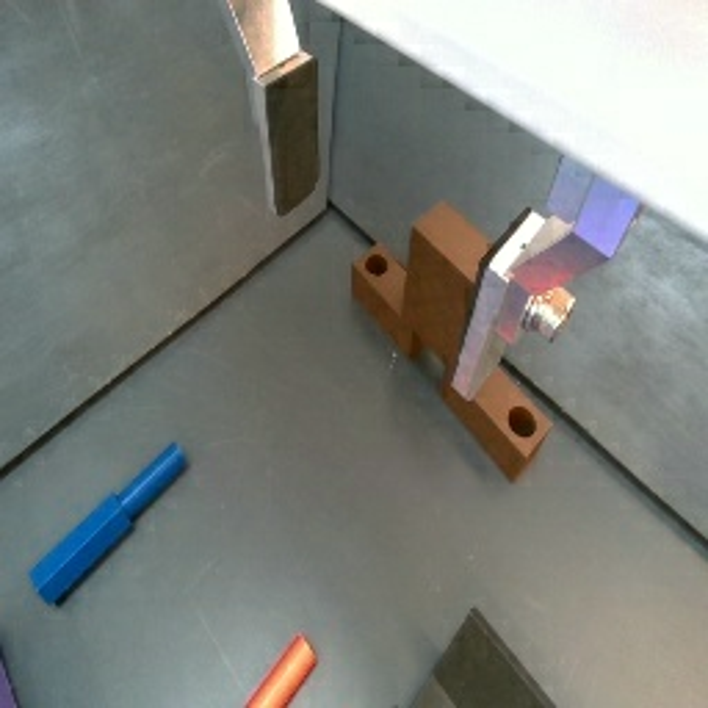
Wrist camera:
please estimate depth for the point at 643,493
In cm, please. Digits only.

30.4

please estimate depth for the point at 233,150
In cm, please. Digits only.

38.0

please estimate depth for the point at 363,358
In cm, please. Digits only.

35.9

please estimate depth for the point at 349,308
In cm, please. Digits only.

38.5

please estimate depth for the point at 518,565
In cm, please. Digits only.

28.2

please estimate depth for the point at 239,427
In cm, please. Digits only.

32.8

